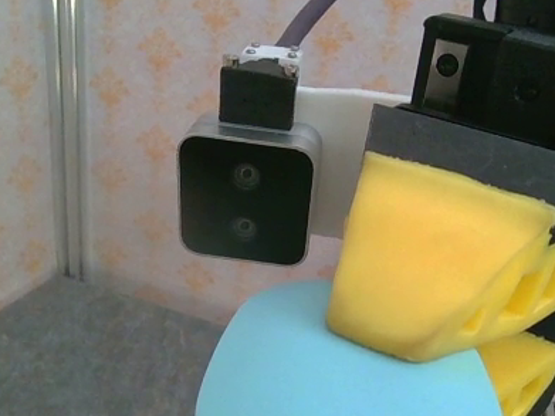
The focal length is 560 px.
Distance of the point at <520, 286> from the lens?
Approximately 92 millimeters.

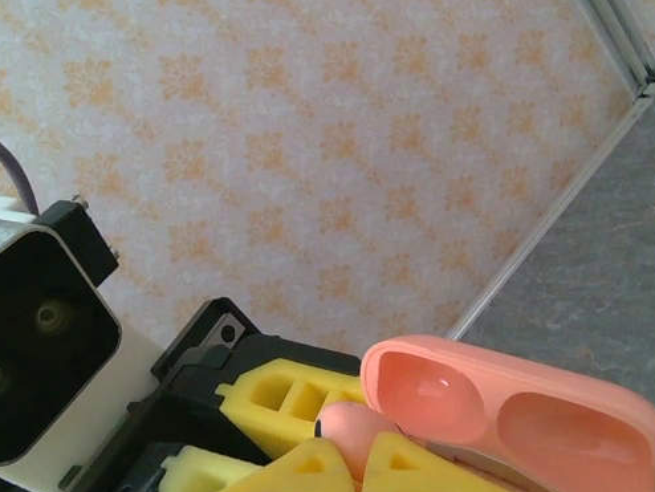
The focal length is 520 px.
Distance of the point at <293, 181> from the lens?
Approximately 661 millimeters.

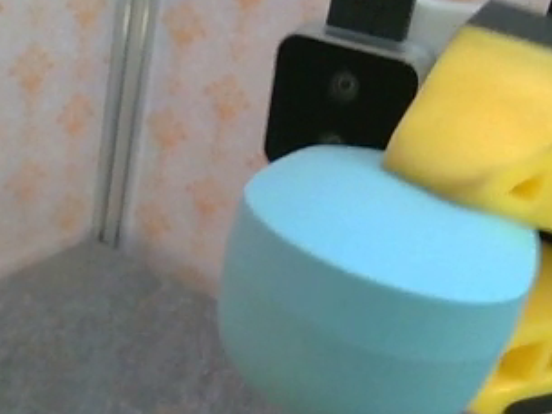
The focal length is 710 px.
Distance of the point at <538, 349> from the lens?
Approximately 129 millimeters.

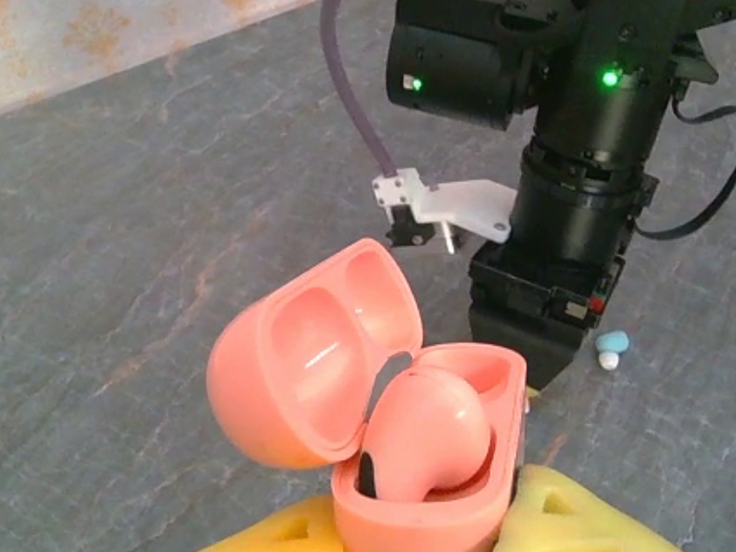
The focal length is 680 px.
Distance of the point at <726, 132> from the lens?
Approximately 572 millimeters.

